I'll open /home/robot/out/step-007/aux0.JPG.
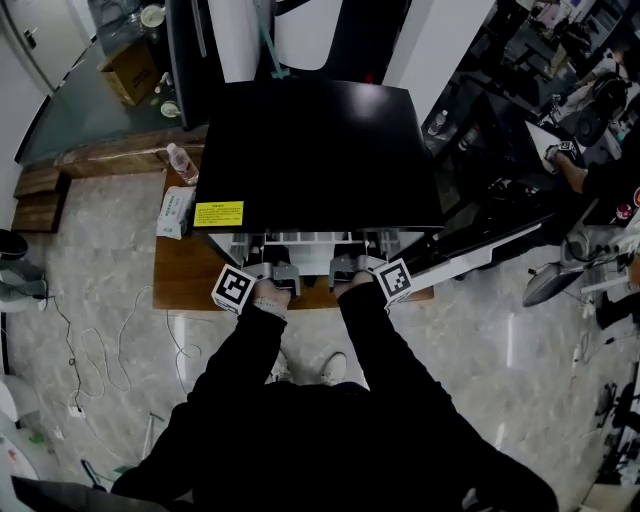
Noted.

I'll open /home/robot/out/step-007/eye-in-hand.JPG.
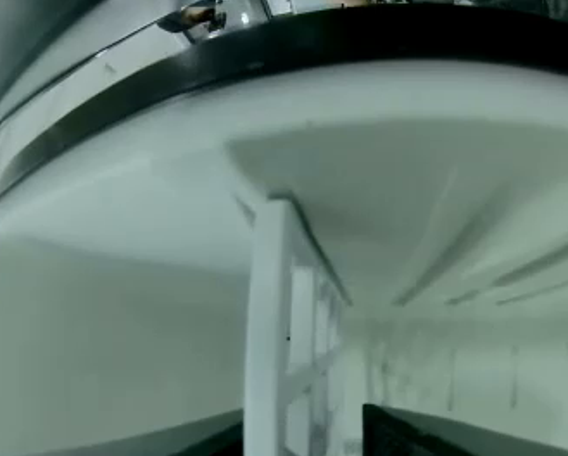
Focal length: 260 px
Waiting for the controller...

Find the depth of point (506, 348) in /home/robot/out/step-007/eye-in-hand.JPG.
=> 170 mm
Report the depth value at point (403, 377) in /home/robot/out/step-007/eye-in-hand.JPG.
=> 192 mm
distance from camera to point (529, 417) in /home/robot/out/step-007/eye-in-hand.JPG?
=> 135 mm
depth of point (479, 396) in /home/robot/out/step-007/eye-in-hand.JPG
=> 162 mm
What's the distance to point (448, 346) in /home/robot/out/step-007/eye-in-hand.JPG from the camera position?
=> 191 mm
